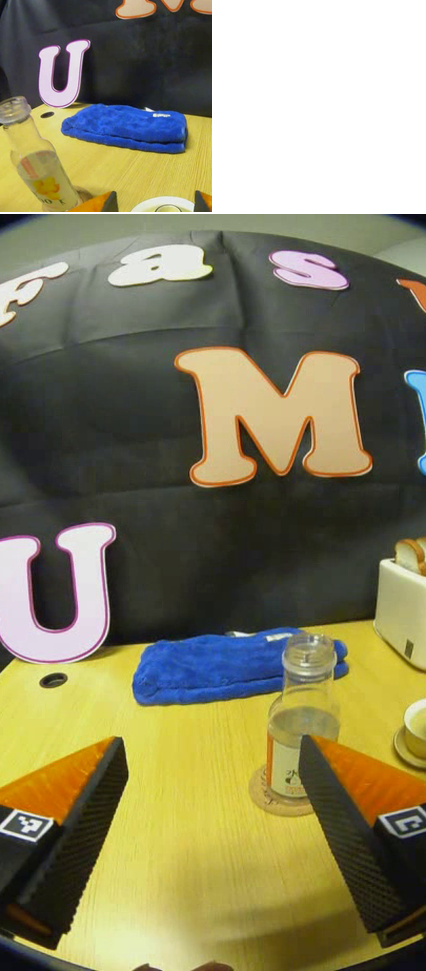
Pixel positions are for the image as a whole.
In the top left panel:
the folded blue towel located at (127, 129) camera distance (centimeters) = 40.5
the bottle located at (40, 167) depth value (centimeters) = 19.4
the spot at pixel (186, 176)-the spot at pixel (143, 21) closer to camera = spot at pixel (186, 176)
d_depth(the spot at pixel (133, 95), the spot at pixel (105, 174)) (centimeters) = 29.7
